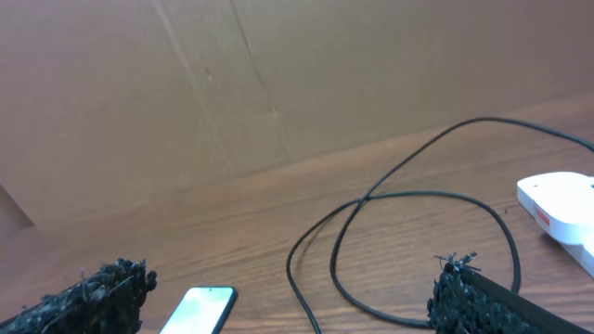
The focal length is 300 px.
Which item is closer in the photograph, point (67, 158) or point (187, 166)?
point (187, 166)

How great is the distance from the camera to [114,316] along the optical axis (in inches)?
3.14

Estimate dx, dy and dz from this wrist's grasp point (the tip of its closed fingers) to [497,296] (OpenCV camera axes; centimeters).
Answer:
(4.8, -0.4, -2.5)

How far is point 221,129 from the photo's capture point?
2.150 feet

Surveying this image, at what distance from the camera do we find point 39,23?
0.61 meters

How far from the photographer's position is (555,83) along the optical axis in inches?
20.22

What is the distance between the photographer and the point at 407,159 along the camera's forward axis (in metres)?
0.51

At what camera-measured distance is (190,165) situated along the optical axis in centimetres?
71.1

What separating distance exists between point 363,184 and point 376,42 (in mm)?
254

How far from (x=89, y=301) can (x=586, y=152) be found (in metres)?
0.52

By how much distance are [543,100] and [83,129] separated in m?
0.96

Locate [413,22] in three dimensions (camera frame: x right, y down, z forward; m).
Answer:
(0.202, -0.242, 0.507)

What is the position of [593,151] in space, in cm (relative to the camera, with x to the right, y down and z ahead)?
(37.1, -1.7, 37.1)

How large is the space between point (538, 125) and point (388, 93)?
237 millimetres

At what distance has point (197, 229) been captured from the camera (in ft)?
1.77

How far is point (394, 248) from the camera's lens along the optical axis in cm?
34.6

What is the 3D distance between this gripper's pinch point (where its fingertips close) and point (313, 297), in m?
0.25

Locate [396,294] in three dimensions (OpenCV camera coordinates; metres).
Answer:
(0.100, 0.126, 0.292)

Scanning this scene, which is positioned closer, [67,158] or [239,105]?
[239,105]

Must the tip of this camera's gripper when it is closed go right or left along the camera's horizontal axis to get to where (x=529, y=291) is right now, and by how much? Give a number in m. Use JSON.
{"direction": "right", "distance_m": 0.199}

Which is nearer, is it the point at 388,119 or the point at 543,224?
the point at 543,224

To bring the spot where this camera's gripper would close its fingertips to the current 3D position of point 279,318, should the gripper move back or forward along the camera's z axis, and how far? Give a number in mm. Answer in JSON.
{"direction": "forward", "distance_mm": 219}

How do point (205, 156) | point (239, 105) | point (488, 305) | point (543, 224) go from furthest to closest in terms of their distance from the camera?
point (205, 156)
point (239, 105)
point (543, 224)
point (488, 305)

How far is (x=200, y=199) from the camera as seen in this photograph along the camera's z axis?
0.65 metres

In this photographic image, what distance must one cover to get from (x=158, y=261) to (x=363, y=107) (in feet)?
1.50

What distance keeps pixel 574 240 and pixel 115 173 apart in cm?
85.2

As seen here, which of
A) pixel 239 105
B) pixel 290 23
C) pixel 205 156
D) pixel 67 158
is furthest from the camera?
pixel 67 158
